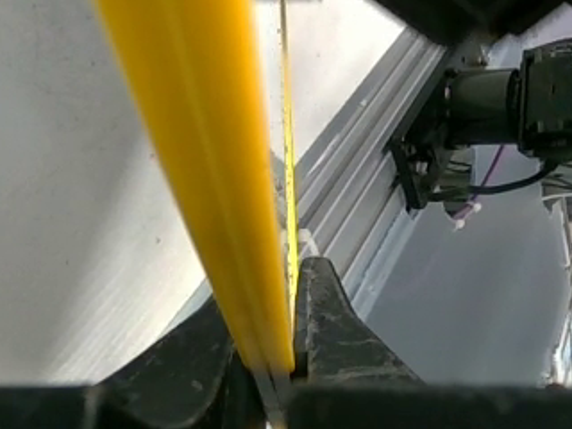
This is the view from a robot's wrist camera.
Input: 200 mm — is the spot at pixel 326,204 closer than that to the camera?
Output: no
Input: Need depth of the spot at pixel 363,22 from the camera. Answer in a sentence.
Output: Measured from the camera, the spot at pixel 363,22 is 475 mm away.
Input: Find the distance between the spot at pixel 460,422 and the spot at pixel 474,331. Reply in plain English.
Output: Straight-line distance, the spot at pixel 460,422 to the spot at pixel 474,331: 694 mm.
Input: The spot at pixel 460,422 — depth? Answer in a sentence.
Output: The camera's distance to the spot at pixel 460,422 comes out to 33 mm.
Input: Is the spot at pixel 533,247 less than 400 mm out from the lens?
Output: no
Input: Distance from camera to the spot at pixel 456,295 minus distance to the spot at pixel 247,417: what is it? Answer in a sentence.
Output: Subtracting the depth of the spot at pixel 247,417 from that of the spot at pixel 456,295 gives 552 mm.
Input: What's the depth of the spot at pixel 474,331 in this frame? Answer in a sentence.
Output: The range from the camera to the spot at pixel 474,331 is 695 mm.
